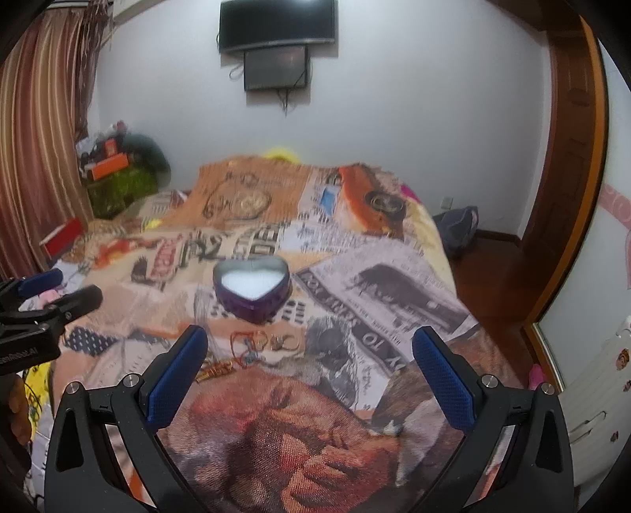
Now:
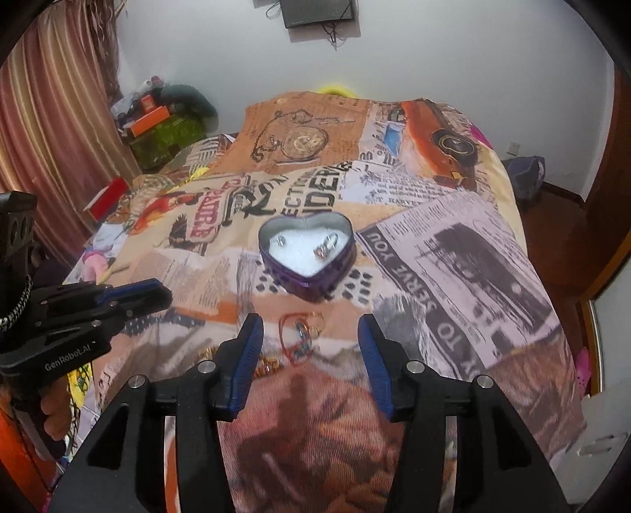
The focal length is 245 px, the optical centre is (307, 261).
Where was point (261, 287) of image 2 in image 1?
[214, 313]
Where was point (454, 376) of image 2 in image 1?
[381, 368]
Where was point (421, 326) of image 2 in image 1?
[348, 337]
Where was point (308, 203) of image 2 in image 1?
[252, 252]
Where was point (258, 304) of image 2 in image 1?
[212, 325]
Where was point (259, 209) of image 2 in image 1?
[211, 255]
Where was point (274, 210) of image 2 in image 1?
[224, 257]
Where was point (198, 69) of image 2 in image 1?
[160, 122]
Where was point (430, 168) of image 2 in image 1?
[361, 224]
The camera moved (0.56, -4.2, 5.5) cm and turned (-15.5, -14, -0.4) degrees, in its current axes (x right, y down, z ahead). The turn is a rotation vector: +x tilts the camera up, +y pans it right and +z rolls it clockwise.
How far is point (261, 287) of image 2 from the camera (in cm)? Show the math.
In image 1: (214, 313)
Lens distortion: too large to triangulate
Estimated depth ≈ 24.2 cm
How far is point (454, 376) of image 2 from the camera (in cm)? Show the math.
In image 1: (381, 368)
Lens distortion: too large to triangulate
Estimated depth ≈ 14.8 cm
